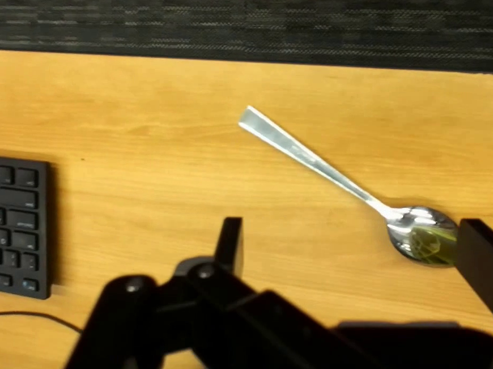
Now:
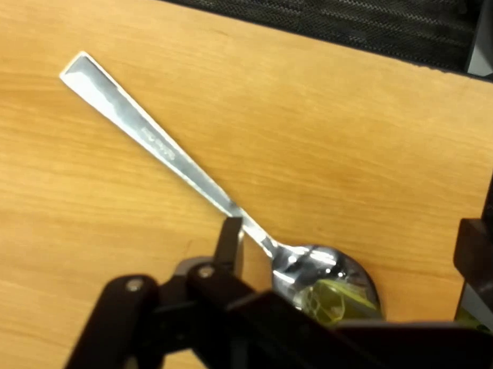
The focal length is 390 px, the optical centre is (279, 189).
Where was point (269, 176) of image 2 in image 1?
[376, 164]
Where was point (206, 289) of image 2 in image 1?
on the gripper
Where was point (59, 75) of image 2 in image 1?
[237, 122]
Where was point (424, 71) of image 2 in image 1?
[478, 77]
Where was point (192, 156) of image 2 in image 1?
[324, 159]
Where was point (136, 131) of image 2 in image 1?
[287, 149]
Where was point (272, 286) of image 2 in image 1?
[387, 234]
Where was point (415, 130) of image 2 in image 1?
[476, 118]
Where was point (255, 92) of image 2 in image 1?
[360, 111]
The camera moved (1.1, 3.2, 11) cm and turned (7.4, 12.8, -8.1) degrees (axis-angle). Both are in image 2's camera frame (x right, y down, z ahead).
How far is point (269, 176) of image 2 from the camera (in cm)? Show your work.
Same point in image 1: (376, 164)
Lens distortion: small
With the camera's turn undone = (376, 164) rotated by (-7.4, -12.8, 8.1) degrees = (286, 222)
Disparity in y = 222 − 176 = 46 px
Pixels from centre = 222 − 189 = 33 px
Depth = (focal length × move down − pixels from centre × move ahead) ÷ disparity = (390 × 3.2 − 33 × 11) ÷ 46 = (1248 − 363) ÷ 46 = 885 ÷ 46 = 19.2 cm
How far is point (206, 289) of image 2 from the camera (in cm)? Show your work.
Same point in image 1: it moves with the camera, so can't triangulate
Depth ≈ 10.5 cm
